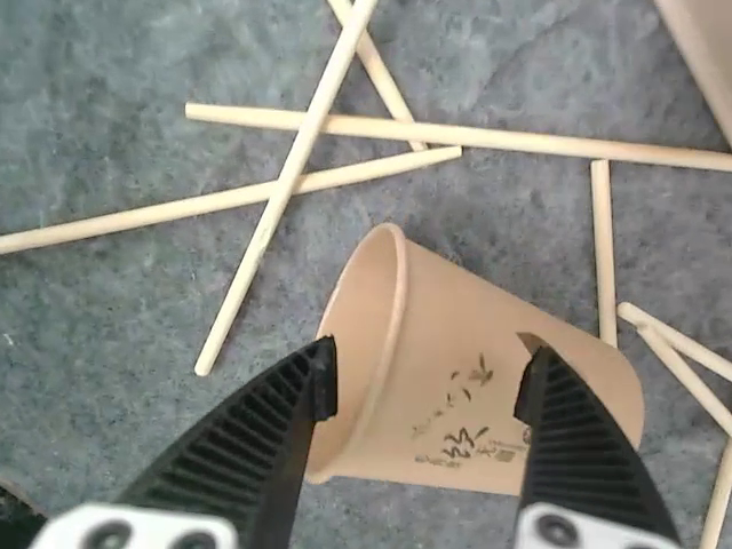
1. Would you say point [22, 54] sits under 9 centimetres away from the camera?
no
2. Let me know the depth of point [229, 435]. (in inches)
3.8 inches
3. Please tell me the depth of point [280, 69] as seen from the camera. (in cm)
16.9 centimetres
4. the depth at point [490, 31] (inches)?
6.6 inches
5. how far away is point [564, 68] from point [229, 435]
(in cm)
15.1 centimetres
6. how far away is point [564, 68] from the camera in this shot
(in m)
0.170 metres
